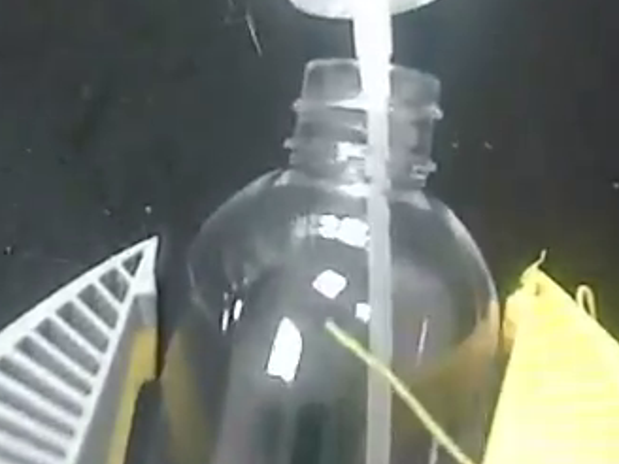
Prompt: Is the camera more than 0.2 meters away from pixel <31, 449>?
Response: no

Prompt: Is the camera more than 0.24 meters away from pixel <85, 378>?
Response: no

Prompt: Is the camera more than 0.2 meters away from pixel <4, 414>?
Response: no

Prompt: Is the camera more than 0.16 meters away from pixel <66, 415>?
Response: no

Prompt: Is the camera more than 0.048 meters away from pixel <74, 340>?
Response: yes

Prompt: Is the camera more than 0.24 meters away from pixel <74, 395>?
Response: no

